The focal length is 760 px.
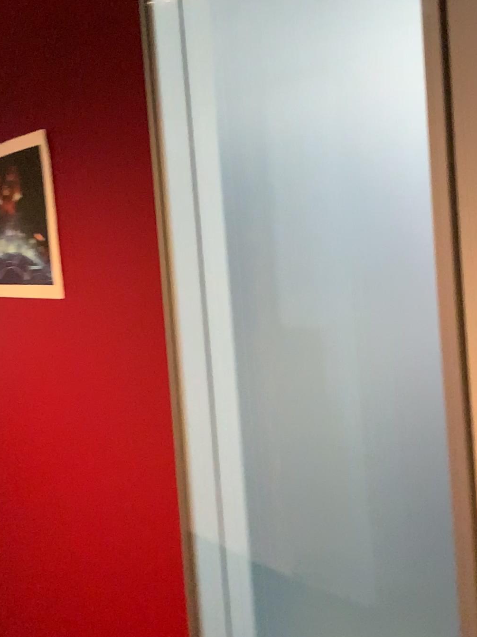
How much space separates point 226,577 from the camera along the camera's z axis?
109cm

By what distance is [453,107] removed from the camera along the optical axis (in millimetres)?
624

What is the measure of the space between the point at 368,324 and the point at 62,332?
609 millimetres

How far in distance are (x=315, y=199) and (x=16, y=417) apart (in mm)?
833

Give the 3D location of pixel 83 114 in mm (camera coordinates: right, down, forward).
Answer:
(-231, -304, 1121)

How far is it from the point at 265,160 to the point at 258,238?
0.35 ft

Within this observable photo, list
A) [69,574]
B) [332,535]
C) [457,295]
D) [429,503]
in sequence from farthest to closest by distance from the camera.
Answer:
[69,574] > [332,535] > [429,503] > [457,295]

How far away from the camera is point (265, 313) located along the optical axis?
105cm

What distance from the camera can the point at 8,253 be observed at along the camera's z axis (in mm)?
1433

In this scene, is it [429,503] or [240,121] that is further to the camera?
[240,121]

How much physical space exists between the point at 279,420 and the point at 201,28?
0.55 meters

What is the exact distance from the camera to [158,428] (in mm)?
1074

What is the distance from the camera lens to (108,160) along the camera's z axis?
1093mm

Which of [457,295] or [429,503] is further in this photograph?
[429,503]

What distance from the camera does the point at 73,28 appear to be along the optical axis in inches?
44.3

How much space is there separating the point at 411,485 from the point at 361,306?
0.20 m

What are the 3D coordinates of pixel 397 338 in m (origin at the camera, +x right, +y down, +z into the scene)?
(0.16, 0.02, 0.77)

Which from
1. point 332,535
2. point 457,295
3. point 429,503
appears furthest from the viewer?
point 332,535

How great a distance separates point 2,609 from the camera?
161 centimetres

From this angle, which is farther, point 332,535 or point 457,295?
point 332,535

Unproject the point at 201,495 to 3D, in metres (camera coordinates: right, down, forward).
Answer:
(-0.05, 0.24, 1.06)

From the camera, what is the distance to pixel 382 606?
91 centimetres

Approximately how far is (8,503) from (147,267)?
745mm
